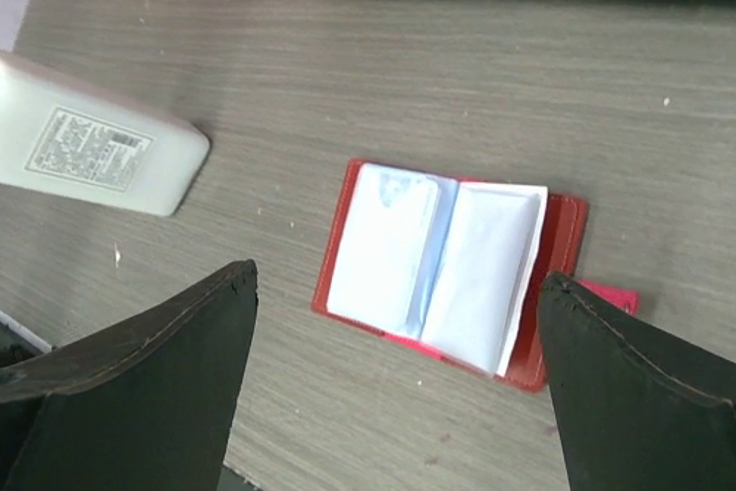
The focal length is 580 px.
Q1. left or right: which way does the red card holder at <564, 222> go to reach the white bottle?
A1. left

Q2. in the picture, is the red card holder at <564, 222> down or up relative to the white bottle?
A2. down

